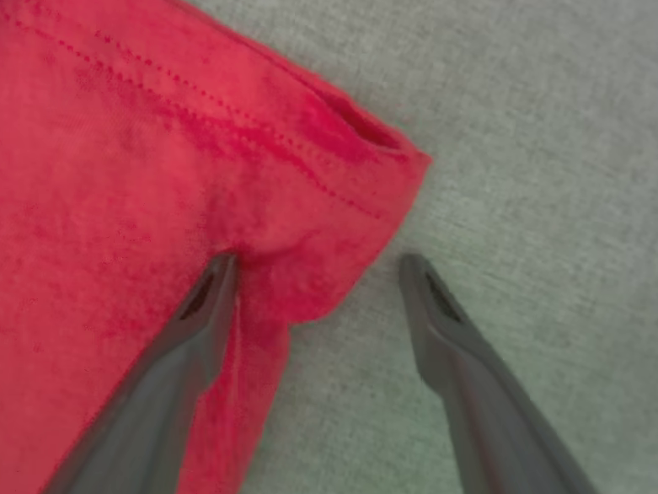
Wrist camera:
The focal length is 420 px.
Distance of pixel column 566, row 64 from the lens? Reply in plain English.

The estimated depth of pixel column 566, row 64 from the camera is 10.3 cm.

Distance of the garment @ column 28, row 195 from the lens? Reply in plain English.

The estimated depth of the garment @ column 28, row 195 from the camera is 10.2 cm.

Distance of pixel column 497, row 408 from the lens? Reply in plain English.

The estimated depth of pixel column 497, row 408 from the camera is 6.8 cm.

Distance of pixel column 80, row 190 from the lens? Reply in plain English.

The estimated depth of pixel column 80, row 190 from the camera is 10.8 cm.

Distance of pixel column 591, row 387 from the lens? Reply in plain English.

The estimated depth of pixel column 591, row 387 from the camera is 11.5 cm.

Distance of pixel column 520, row 260 from the lens? Reply in plain English.

The estimated depth of pixel column 520, row 260 from the camera is 10.9 cm.

What's the camera's distance to pixel column 657, row 2? Reply in plain English.

In camera coordinates, pixel column 657, row 2 has a depth of 10.2 cm.

